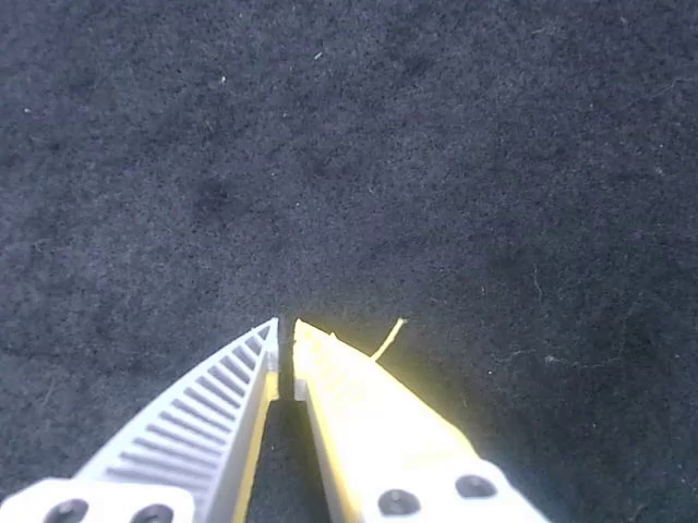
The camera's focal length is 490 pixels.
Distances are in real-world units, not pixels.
distance the point at (197, 213) to the point at (634, 452): 5.9 inches.
depth reading for the point at (99, 167): 6.1 inches.
sensor-to-point at (388, 183) distance: 6.1 inches.
the point at (388, 183) → the point at (239, 177) length: 1.8 inches.
distance the point at (275, 289) to the point at (99, 167): 2.6 inches.
